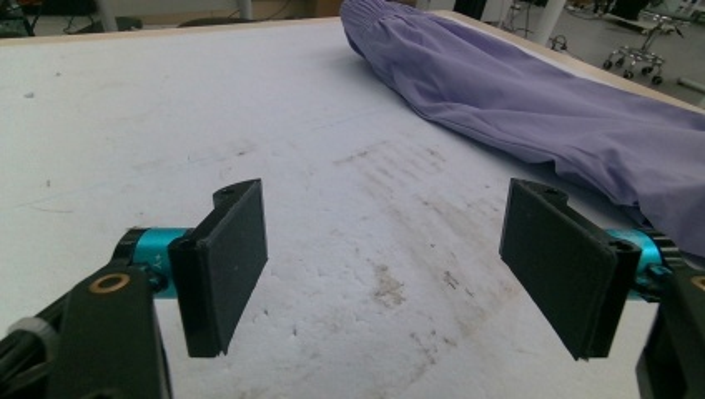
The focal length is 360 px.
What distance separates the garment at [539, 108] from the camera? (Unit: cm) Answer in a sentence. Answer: In this image, the depth of the garment at [539, 108] is roughly 28.1 cm.
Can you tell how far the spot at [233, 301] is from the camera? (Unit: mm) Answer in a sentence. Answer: In this image, the depth of the spot at [233, 301] is roughly 81 mm.
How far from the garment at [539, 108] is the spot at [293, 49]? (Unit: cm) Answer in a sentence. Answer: From the spot at [293, 49] to the garment at [539, 108] it is 23.2 cm.
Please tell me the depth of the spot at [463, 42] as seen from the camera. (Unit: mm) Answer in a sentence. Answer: Seen from the camera, the spot at [463, 42] lies at a depth of 321 mm.
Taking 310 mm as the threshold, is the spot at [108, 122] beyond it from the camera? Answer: nope
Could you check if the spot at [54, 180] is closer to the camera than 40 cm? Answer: yep
